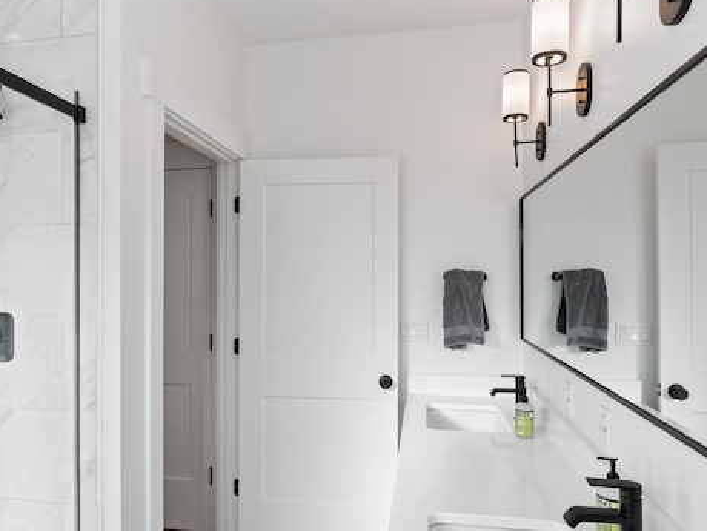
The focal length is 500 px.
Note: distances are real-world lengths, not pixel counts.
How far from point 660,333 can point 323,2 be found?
2.01 meters

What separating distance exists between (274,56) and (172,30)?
92cm

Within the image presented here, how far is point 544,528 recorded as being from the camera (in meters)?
1.12

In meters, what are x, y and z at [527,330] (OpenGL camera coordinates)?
(0.79, -0.29, -2.30)

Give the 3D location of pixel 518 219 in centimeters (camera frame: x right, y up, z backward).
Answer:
(81, 23, -251)

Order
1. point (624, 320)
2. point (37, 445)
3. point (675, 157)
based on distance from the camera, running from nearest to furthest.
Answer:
point (675, 157), point (624, 320), point (37, 445)

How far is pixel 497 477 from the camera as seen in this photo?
1402 mm

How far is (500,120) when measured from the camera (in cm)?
254

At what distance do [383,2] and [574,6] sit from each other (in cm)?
96

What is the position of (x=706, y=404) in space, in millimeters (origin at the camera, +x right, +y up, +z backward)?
(585, -230, -842)

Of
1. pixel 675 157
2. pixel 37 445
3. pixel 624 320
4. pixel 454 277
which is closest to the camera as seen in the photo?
pixel 675 157

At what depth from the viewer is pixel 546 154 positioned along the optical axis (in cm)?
202

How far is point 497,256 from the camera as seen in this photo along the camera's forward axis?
2517 millimetres

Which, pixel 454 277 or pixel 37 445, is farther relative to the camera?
pixel 454 277

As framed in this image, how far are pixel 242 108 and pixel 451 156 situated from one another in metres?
1.11

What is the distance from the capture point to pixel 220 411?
2586 mm

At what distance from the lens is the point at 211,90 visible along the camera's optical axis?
87.9 inches

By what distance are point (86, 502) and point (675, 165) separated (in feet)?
5.77

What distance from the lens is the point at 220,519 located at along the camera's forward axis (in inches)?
101

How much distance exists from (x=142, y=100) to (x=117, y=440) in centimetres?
108

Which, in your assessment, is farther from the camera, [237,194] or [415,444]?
[237,194]

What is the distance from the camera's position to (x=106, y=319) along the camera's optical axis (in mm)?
1494

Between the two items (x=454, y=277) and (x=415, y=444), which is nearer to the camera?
(x=415, y=444)
